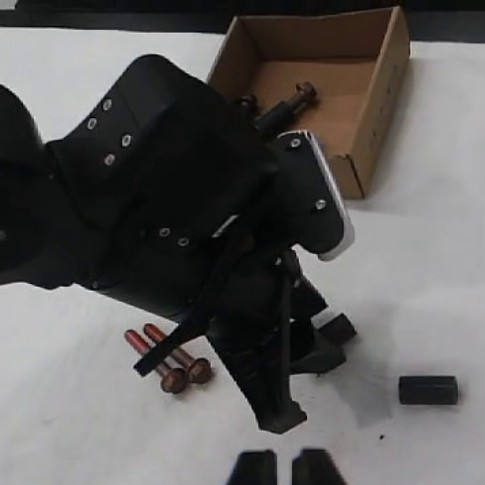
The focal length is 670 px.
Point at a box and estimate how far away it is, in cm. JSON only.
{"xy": [353, 55], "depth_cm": 57.1}
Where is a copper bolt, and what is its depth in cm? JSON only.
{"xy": [175, 381], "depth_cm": 47.1}
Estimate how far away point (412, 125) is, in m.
0.53
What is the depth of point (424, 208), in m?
0.49
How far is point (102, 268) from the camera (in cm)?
28.1
